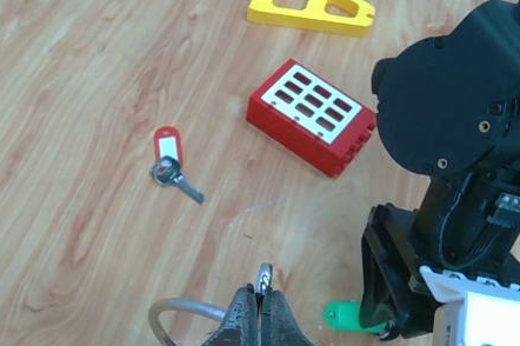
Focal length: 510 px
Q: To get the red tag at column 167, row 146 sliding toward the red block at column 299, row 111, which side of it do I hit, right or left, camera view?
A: left
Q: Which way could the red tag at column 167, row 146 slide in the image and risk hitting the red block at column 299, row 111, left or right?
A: right
